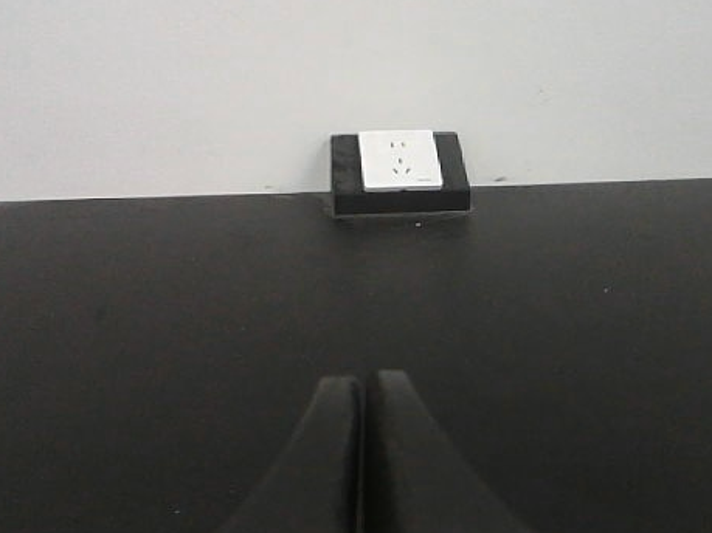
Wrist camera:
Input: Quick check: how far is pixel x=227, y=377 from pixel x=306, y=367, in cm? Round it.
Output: The distance is about 5 cm.
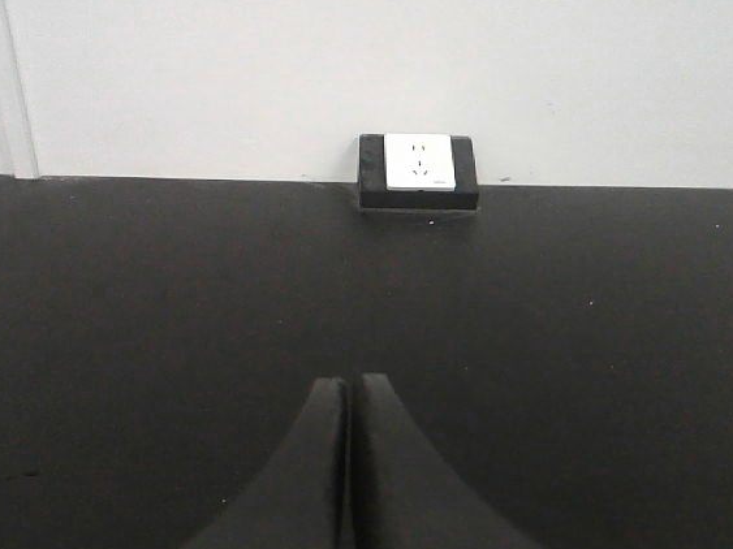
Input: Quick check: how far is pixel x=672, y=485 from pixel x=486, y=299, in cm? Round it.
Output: The distance is about 24 cm.
